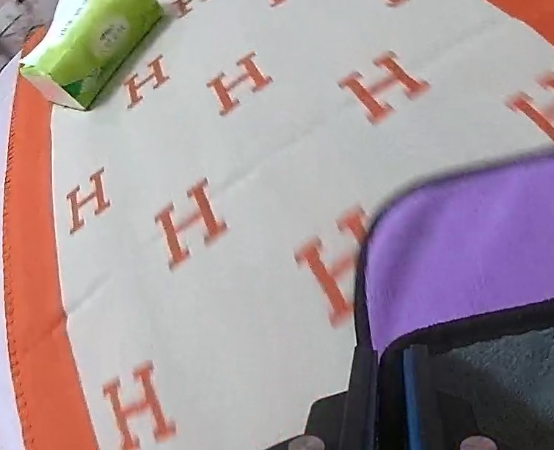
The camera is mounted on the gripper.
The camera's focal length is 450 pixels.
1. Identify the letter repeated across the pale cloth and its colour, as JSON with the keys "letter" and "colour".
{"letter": "H", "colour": "orange"}
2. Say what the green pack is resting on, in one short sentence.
The green pack is on the pale cloth, near its orange border.
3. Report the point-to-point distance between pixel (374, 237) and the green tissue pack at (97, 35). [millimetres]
That's roughly 333 mm.
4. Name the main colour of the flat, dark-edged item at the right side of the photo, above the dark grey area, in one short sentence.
It is purple.
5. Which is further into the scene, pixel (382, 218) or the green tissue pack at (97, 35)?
The green tissue pack at (97, 35), by depth.
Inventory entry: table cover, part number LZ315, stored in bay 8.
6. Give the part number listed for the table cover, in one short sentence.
The part number is LZ315.
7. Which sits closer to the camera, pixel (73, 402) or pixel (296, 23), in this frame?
Pixel (73, 402) is closer.
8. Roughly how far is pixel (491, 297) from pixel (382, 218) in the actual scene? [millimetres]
The distance is about 68 mm.
